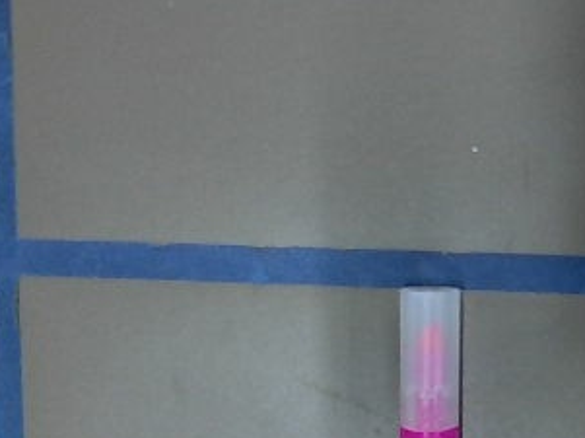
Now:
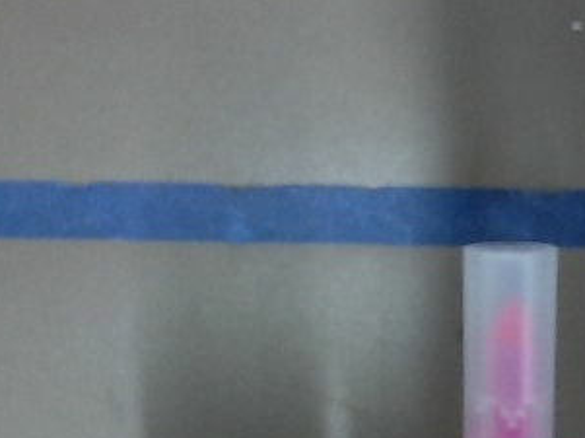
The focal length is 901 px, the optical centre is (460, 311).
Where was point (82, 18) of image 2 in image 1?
[167, 142]
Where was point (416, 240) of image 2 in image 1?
[373, 284]
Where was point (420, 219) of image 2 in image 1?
[376, 270]
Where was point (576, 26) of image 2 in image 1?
[474, 149]
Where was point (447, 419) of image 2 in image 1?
[392, 403]
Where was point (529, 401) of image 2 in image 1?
[439, 388]
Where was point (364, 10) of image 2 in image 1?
[341, 138]
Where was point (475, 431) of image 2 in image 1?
[405, 408]
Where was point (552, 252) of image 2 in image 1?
[457, 293]
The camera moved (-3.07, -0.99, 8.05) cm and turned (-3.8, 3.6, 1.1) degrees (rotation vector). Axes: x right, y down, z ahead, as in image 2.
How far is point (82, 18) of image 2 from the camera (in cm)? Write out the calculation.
Match in image 1: (167, 142)
Lens distortion: small
Without the rotation = (167, 142) rotated by (3.8, -3.6, -1.1) degrees = (94, 81)
Disparity in y = 81 - 18 = 63 px
Pixels from centre = 81 - 311 = -230 px
Depth = (focal length * move down - pixels from centre * move ahead) / disparity = (901 * (-0.99) - (-230) * 8.05) / 63 = (-891.99 - (-1851.5)) / 63 = 959.51 / 63 = 15.2 cm
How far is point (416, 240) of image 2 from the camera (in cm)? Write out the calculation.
Match in image 1: (373, 284)
Lens distortion: small
Without the rotation = (373, 284) rotated by (3.8, -3.6, -1.1) degrees = (314, 226)
Disparity in x = 314 - 416 = -102 px
Pixels from centre = 314 - 460 = -146 px
Depth = (focal length * move right - pixels from centre * move ahead) / disparity = (901 * (-3.07) - (-146) * 8.05) / (-102) = (-2766.07 - (-1175.3)) / (-102) = -1590.77 / (-102) = 15.6 cm
